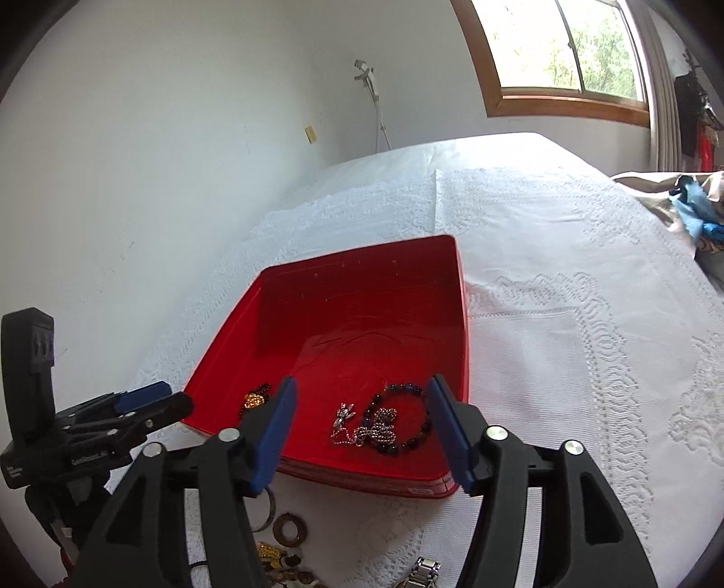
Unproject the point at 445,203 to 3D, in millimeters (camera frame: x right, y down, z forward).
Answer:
(154, -196, 475)

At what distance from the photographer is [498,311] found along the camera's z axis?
256 mm

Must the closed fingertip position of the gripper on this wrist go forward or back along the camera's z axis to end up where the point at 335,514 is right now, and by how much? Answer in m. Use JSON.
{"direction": "forward", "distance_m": 0.039}

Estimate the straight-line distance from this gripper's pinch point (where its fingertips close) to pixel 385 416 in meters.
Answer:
0.104

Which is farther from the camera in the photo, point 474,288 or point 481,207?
point 481,207

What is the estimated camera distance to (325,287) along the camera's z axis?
0.355 metres

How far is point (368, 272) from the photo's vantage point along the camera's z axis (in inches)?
12.73

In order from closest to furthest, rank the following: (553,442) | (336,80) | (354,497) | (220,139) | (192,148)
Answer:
(553,442)
(354,497)
(192,148)
(220,139)
(336,80)

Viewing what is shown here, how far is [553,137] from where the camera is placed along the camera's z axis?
4.100ft

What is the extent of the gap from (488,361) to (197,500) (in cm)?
31.8

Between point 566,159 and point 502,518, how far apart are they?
82.3 cm

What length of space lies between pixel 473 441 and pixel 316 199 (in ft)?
2.600

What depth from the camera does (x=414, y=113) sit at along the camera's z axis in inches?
54.76

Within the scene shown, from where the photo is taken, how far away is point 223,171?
72.8 cm

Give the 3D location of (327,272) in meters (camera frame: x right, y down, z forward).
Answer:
(-0.042, -0.045, 0.337)

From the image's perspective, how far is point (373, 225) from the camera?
499 millimetres

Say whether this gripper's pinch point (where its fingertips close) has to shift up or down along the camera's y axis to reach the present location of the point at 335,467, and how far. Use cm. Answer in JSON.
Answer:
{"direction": "down", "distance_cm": 4.9}

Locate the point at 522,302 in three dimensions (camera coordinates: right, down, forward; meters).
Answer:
(0.164, -0.007, 0.252)

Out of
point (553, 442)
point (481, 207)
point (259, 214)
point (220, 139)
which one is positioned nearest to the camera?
point (553, 442)

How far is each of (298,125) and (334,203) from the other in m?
0.810

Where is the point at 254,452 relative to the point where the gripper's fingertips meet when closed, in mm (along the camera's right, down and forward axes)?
(-31, 3, -64)

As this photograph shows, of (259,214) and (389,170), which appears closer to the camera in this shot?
(389,170)

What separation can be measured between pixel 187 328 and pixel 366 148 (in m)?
1.554

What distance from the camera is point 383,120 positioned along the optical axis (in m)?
1.432

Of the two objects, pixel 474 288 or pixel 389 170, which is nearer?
pixel 474 288

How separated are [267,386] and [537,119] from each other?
6.696 ft

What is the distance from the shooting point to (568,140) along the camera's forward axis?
3.989 feet
